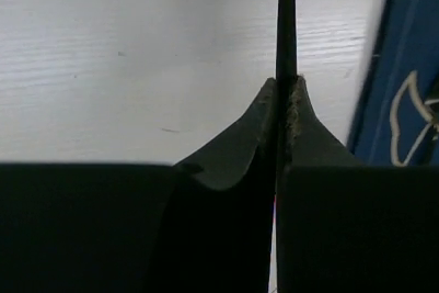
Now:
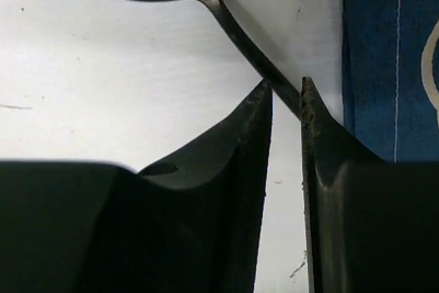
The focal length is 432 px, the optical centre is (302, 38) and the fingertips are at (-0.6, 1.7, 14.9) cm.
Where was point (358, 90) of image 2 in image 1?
[364, 122]
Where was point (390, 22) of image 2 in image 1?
[388, 81]
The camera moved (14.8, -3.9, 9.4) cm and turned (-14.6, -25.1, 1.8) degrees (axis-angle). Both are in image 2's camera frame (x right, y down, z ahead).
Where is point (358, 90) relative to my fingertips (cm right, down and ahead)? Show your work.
Match in image 1: (364, 122)
Lens distortion: small
Without the rotation = (364, 122) rotated by (14.6, 25.1, -1.8) degrees = (584, 8)
Disparity in x = 584 - 358 = 226 px
Pixels from centre = 584 - 302 = 282 px
Depth = (focal length * move right - pixels from centre * move ahead) / disparity = (432 * 14.8 - 282 * 9.4) / 226 = (6393.6 - 2650.8) / 226 = 3742.8 / 226 = 16.6 cm
Right of the camera = (x - centre x) * depth / focal length = (358 - 302) * 16.6 / 432 = 2.2 cm
Down from the camera = (y - centre y) * depth / focal length = (90 - 38) * 16.6 / 432 = 2.0 cm
Offset = (right, down, depth) - fingertips = (2.2, 2.0, 16.6) - (-0.6, 1.7, 14.9) = (2.8, 0.3, 1.7) cm
Would the fingertips close on that exact spot? maybe
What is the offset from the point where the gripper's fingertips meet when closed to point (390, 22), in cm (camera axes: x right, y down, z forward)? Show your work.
Match in image 1: (388, 81)
Lens distortion: small
Without the rotation = (388, 81) rotated by (14.6, 25.1, -1.8) degrees = (623, -41)
Disparity in x = 623 - 390 = 233 px
Pixels from centre = 623 - 302 = 321 px
Depth = (focal length * move right - pixels from centre * move ahead) / disparity = (432 * 14.8 - 321 * 9.4) / 233 = (6393.6 - 3017.4) / 233 = 3376.2 / 233 = 14.5 cm
Right of the camera = (x - centre x) * depth / focal length = (390 - 302) * 14.5 / 432 = 3.0 cm
Down from the camera = (y - centre y) * depth / focal length = (22 - 38) * 14.5 / 432 = -0.5 cm
Offset = (right, down, depth) - fingertips = (3.0, -0.5, 14.5) - (-0.6, 1.7, 14.9) = (3.6, -2.2, -0.4) cm
Would the fingertips close on that exact spot? maybe
